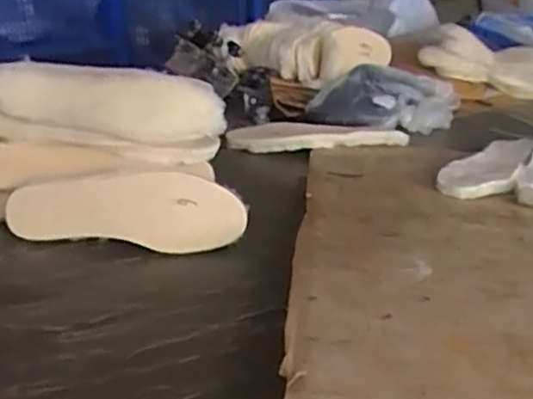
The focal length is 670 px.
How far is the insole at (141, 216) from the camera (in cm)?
79.8
